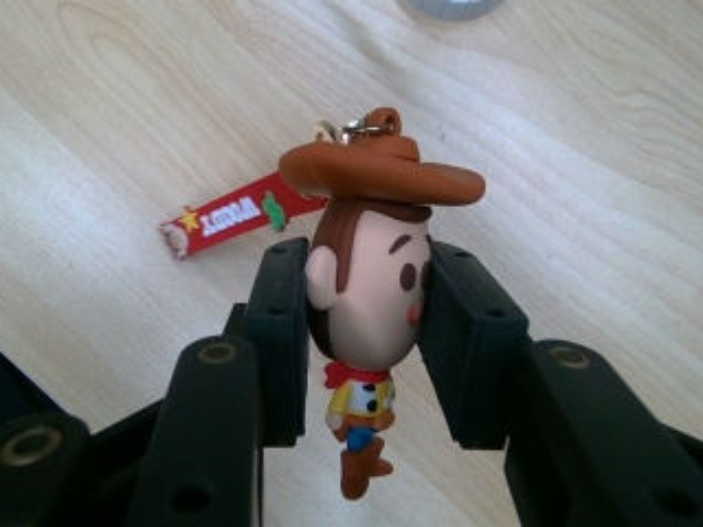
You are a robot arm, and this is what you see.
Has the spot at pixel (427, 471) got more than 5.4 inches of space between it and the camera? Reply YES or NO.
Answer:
YES
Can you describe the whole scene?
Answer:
Two black gripper jaws hold a small toy cowboy with a brown hat, a yellow shirt, a red scarf and brown boots. A red strap with white lettering, a yellow star and a green cactus shape extends to the left from near the metal clasp on its hat. Below is a pale wood-grain surface, with part of a grey rounded object at the top edge.
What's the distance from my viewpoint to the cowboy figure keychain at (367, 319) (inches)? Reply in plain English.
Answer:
Roughly 3.3 inches from the viewpoint.
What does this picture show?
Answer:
A black robotic gripper is holding a cowboy figure keychain by its head above a light wood-grain surface.
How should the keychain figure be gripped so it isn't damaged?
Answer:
Squeeze it gently, just firmly enough to keep it from slipping.
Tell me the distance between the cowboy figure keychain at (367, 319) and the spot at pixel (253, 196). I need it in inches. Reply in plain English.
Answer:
5.1 inches or so.
